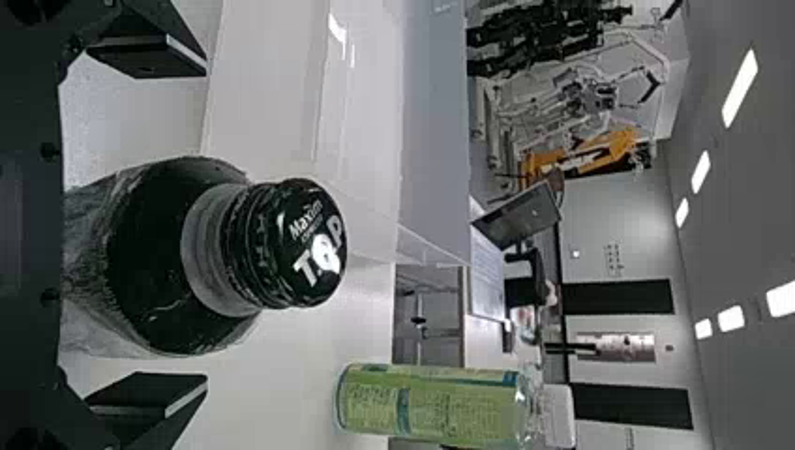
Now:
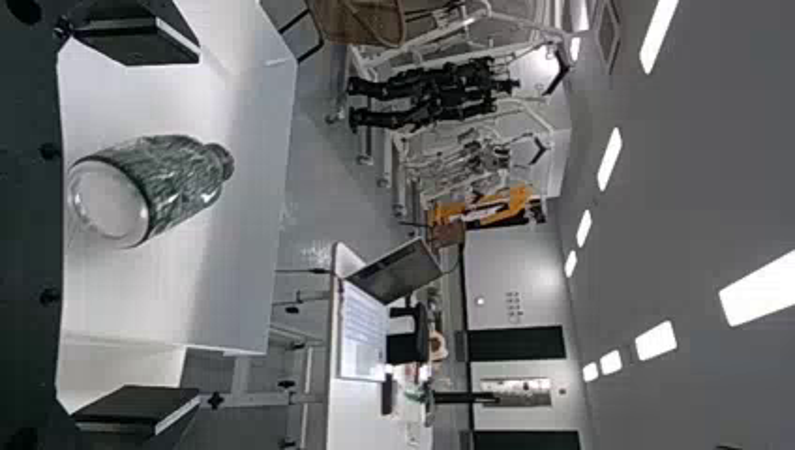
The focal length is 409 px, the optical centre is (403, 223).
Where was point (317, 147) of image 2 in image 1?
hidden
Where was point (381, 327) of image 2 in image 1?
[499, 271]
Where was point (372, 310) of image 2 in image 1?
[491, 254]
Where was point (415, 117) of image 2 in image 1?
[510, 61]
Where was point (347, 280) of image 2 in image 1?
[473, 225]
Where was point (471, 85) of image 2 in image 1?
[574, 19]
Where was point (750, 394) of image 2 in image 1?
out of view
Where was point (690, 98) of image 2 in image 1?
out of view
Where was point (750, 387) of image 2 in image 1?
out of view
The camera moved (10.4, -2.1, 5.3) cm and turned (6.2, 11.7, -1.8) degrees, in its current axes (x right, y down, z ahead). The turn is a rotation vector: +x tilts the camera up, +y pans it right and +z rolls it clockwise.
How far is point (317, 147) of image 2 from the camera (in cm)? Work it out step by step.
Same point in image 1: hidden, so can't triangulate
Depth by eye ~ 279.4 cm
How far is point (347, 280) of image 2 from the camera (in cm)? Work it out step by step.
Same point in image 1: (473, 225)
Lens distortion: small
With the camera's turn undone = (473, 225) rotated by (-6.2, -11.7, 1.8) degrees = (388, 270)
Disparity in x = 388 - 347 = 41 px
Pixels from centre = 388 - 403 = -15 px
Depth = (focal length * move right - pixels from centre * move ahead) / disparity = (409 * 10.4 - (-15) * 5.3) / 41 = (4253.6 - (-79.5)) / 41 = 4333.1 / 41 = 105.7 cm
